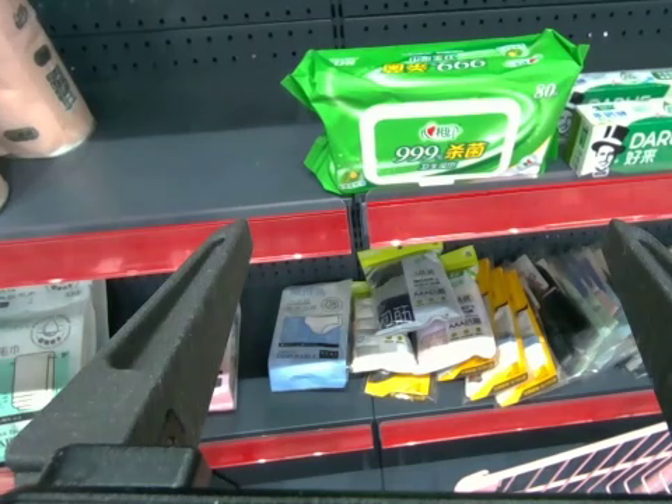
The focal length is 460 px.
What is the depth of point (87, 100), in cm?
52.3
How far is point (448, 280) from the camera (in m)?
0.744
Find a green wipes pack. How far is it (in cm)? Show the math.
Location: (431, 119)
Opposite edges: (323, 122), (567, 101)
Apparent size = √((567 − 323)² + (122 − 101)²) = 245 px
Real size ≈ 18.1 cm
Depth = focal length × real size / apparent size = 460 × 18.1 / 245 = 34.0 cm
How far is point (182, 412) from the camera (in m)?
0.084
